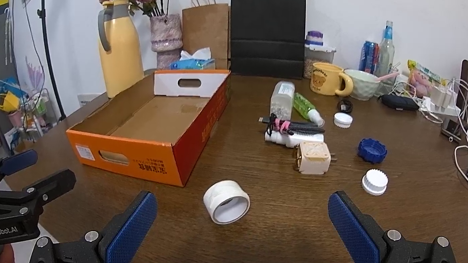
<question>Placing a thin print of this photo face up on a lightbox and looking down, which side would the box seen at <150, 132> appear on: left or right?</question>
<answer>left</answer>
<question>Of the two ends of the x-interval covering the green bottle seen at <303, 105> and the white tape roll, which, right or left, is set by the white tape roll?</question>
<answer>left</answer>
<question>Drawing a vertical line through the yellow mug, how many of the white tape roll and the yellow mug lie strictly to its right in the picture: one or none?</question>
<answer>none</answer>
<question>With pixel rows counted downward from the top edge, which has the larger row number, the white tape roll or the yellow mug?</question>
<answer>the white tape roll</answer>
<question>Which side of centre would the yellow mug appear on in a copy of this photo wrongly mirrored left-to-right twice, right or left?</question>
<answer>right</answer>
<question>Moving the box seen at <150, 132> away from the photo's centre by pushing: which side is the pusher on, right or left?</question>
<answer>right</answer>
